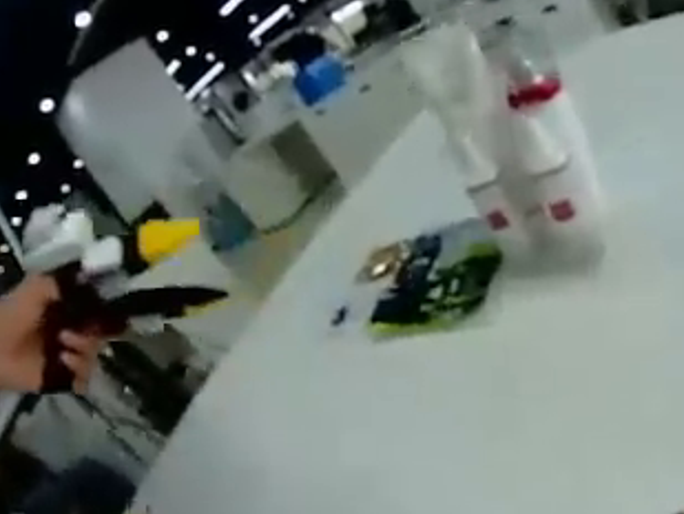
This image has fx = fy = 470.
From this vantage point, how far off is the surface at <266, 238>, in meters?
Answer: About 3.915 m.
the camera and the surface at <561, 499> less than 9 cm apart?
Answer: No.
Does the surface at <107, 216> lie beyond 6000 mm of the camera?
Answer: No.
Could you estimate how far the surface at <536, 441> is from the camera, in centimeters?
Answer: Approximately 21.6 cm.
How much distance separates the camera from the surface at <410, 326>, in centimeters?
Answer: Maybe 37.4 cm.
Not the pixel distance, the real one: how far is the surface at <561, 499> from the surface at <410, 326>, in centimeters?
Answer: The distance is about 20.8 cm.
